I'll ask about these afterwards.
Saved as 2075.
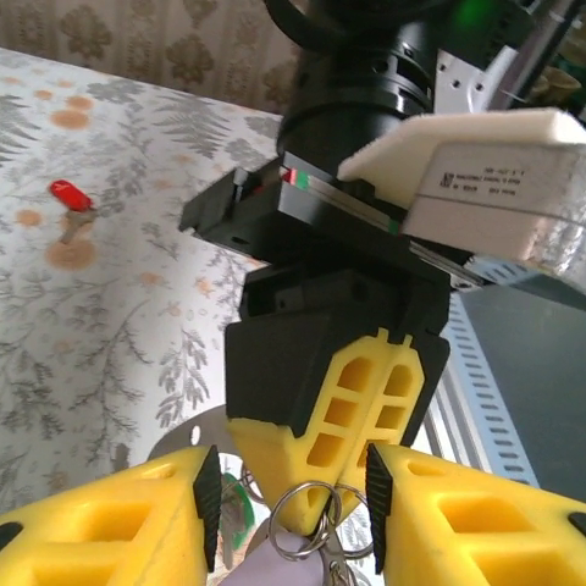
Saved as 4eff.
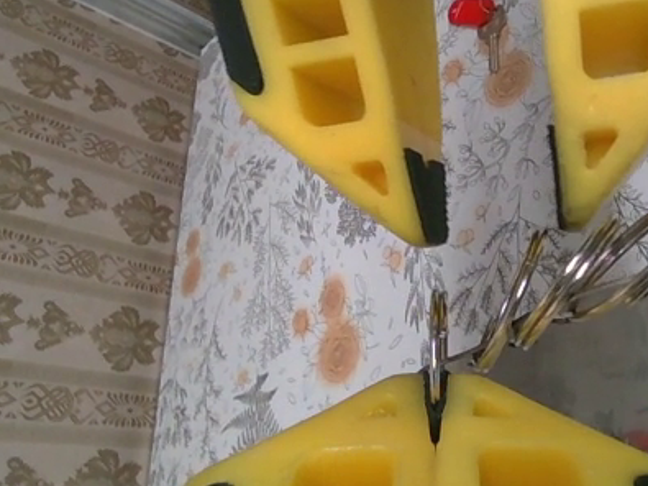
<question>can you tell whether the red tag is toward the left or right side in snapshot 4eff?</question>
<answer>right</answer>
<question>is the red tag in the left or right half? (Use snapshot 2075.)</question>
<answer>left</answer>
